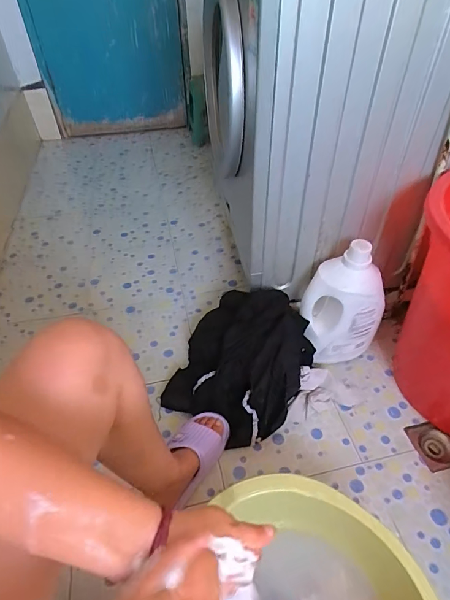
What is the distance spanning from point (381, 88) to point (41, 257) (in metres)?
1.194

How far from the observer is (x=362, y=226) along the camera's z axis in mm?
846

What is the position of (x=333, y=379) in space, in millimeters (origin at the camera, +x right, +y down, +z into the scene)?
(266, 194, 900)

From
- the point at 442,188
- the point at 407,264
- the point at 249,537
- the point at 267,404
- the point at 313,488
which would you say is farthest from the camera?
the point at 407,264

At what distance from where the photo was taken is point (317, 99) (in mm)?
676

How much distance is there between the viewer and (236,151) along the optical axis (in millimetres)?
864

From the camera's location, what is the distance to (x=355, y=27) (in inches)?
23.18

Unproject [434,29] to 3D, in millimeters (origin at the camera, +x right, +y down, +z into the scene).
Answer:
(340, -440, 599)

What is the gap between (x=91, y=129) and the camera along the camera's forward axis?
220.7 centimetres

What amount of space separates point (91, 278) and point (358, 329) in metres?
0.855

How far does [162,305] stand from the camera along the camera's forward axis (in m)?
1.132

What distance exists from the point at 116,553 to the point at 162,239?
1.186 metres

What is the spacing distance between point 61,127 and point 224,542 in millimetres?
2789

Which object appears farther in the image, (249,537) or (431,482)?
(431,482)

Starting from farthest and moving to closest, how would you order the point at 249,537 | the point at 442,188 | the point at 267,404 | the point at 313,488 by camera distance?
the point at 267,404 > the point at 442,188 > the point at 313,488 > the point at 249,537

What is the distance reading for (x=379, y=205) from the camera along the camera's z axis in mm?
821

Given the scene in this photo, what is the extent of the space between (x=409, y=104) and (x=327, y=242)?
12.12 inches

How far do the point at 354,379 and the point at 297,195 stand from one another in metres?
0.474

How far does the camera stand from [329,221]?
32.98 inches

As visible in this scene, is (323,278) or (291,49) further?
(323,278)

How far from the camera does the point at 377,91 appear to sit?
2.206 ft

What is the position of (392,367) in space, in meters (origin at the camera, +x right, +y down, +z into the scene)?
(0.428, 0.172, 0.944)

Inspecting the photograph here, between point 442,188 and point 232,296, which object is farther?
point 232,296
